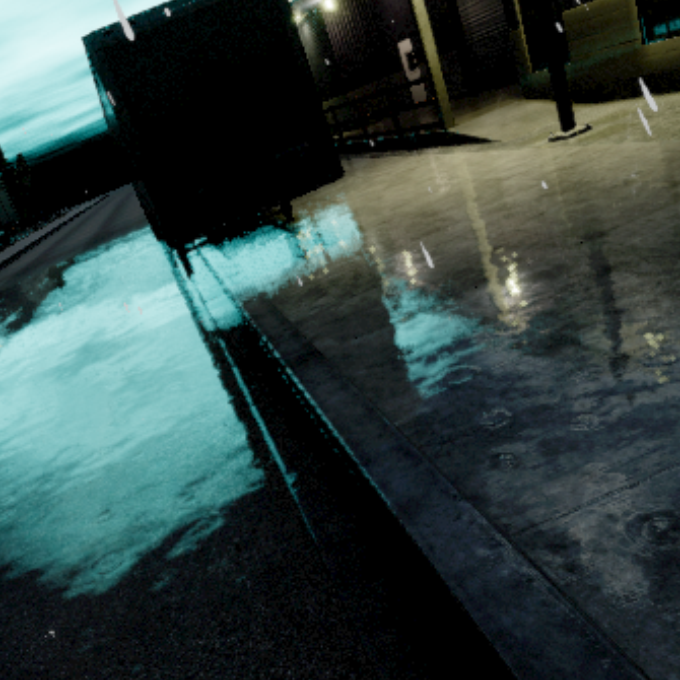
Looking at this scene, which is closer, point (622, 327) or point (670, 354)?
point (670, 354)

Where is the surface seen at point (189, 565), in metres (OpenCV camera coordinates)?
(-0.91, 1.36, 3.75)

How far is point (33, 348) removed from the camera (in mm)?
11512

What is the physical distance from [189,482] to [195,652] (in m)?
1.77

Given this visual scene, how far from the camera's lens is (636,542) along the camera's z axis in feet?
8.64

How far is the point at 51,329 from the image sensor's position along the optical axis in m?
12.6

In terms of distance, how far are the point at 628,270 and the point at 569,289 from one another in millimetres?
408

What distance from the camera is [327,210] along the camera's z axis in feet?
41.1

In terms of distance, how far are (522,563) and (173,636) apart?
1.79 m

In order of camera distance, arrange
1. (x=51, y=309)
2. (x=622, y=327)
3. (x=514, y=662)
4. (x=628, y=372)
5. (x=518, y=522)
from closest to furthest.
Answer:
(x=514, y=662) < (x=518, y=522) < (x=628, y=372) < (x=622, y=327) < (x=51, y=309)

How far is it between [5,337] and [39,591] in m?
11.4

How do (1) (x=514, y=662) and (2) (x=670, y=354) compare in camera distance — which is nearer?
(1) (x=514, y=662)

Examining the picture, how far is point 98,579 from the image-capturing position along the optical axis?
3882mm

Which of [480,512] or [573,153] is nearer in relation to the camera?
[480,512]

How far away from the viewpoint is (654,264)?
5.08 m

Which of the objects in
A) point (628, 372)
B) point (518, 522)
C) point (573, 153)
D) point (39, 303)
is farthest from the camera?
point (39, 303)

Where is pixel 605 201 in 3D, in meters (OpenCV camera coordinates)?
(2.53, -1.33, 6.93)

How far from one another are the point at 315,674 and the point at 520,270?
4.04 m

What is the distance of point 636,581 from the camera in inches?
97.0

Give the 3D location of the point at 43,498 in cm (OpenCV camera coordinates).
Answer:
(-257, 138, 525)

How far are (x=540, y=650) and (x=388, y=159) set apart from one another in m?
15.1

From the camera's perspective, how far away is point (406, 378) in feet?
15.1

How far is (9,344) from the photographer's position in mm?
12825
